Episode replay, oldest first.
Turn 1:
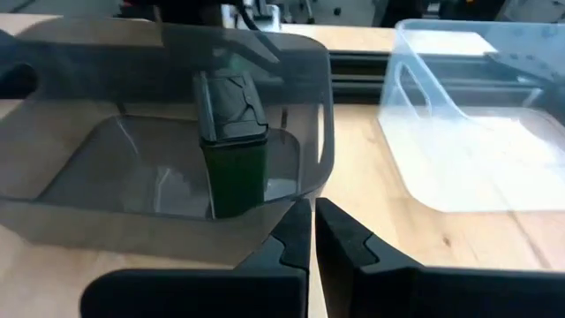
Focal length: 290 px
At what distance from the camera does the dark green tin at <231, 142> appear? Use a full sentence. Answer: The camera's distance to the dark green tin at <231, 142> comes out to 12.9 cm.
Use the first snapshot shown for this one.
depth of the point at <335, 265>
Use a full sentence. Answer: The distance between the lens and the point at <335, 265> is 7.4 cm.
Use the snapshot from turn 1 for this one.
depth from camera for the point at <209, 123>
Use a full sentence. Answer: The picture puts the point at <209, 123> at a depth of 13.2 cm.
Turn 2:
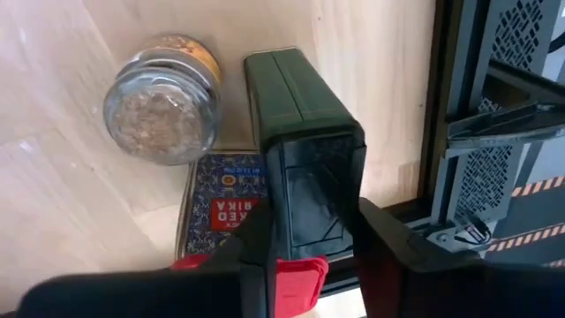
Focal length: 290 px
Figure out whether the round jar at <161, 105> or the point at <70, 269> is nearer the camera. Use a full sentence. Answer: From the camera's viewpoint, the closer of the point at <70, 269> and the round jar at <161, 105> is the round jar at <161, 105>.
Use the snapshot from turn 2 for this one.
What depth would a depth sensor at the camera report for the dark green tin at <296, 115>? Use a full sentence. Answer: The camera is separated from the dark green tin at <296, 115> by 9.2 cm.
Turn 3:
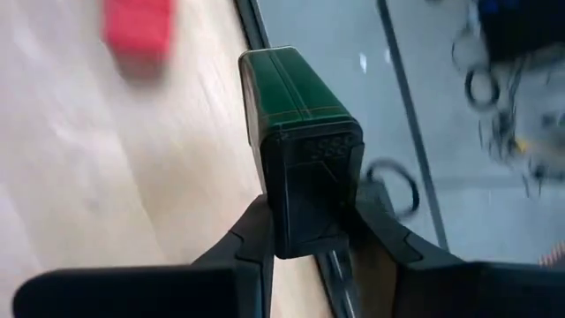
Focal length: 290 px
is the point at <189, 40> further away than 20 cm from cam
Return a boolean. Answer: true
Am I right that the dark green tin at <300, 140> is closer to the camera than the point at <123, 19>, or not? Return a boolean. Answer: true
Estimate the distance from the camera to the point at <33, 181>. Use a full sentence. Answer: The point at <33, 181> has a depth from the camera of 25.0 cm.
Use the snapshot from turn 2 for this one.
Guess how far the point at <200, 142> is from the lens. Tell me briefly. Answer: The depth of the point at <200, 142> is 10.5 cm.
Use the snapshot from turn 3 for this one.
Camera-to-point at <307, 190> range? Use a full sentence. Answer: The camera is separated from the point at <307, 190> by 9.0 cm.
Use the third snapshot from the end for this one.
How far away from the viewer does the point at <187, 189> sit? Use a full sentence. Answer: Looking through the camera, the point at <187, 189> is about 20.5 cm away.
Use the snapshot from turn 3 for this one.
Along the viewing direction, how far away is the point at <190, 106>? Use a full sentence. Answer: Relative to the camera, the point at <190, 106> sits at a depth of 30.4 cm.
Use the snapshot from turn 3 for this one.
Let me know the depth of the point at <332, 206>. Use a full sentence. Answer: The picture puts the point at <332, 206> at a depth of 9.5 cm.
